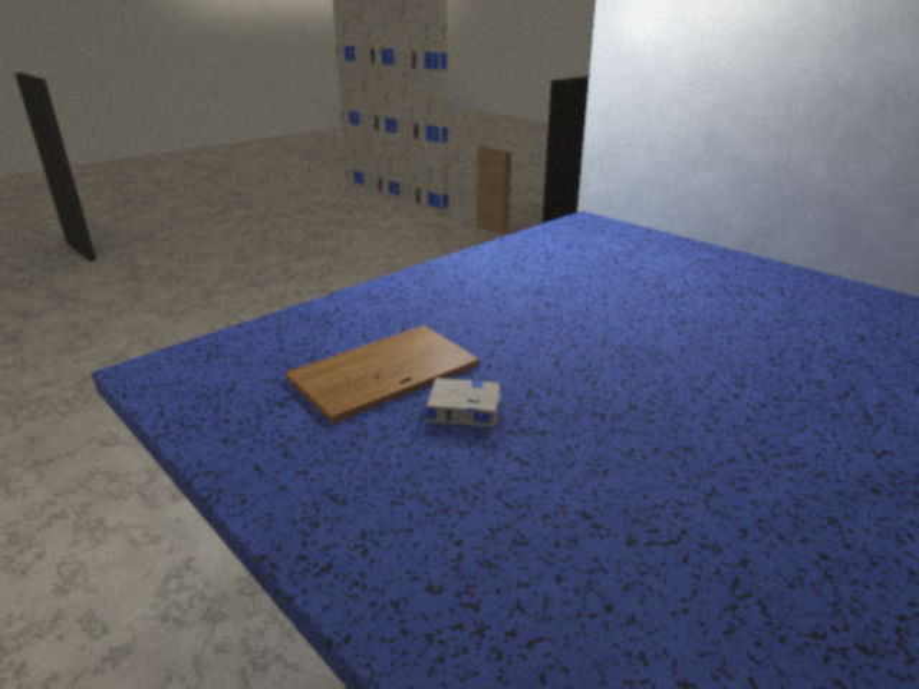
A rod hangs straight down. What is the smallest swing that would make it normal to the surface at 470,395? 0 degrees.
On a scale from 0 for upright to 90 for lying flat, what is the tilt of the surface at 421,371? 90 degrees.
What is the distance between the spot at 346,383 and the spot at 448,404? 125 mm.
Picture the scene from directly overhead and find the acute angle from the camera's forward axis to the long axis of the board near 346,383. 52 degrees.
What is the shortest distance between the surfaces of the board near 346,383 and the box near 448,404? 19 mm.
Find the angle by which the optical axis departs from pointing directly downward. 62 degrees.
